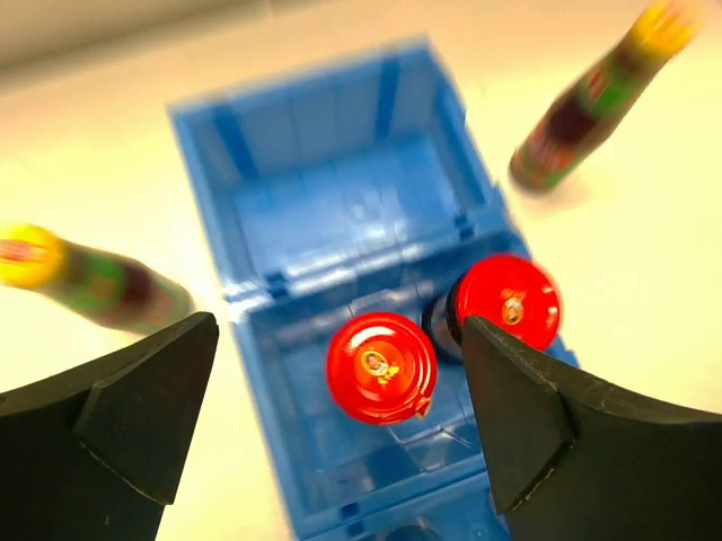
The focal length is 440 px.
(1) Still short of the blue bin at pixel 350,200 after the jaws advance 15 inches straight ahead?
A) Yes
B) No
Solution: B)
(2) Still short of the round reddish lid at pixel 381,360 after the jaws advance 4.3 inches straight ahead?
A) Yes
B) No
Solution: B)
(3) Is the round reddish lid at pixel 381,360 left or right of the robot hand?
A) right
B) left
Solution: A)
